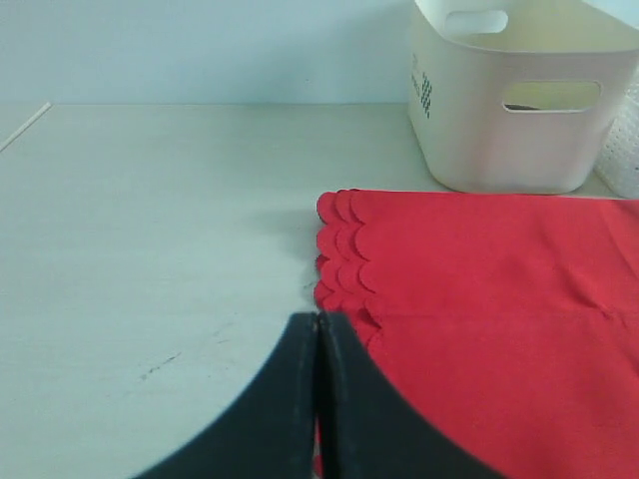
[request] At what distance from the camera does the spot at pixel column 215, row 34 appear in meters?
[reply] 0.612 m.
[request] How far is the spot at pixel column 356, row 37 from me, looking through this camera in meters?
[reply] 0.614 m.
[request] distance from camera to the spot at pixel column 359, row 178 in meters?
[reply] 0.507 m.
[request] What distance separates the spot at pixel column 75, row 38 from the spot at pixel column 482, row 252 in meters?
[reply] 0.546 m.
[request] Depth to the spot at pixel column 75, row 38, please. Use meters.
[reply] 0.616 m.
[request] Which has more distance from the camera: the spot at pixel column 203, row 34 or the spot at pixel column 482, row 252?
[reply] The spot at pixel column 203, row 34.
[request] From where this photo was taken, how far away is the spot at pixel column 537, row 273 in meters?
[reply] 0.381 m.
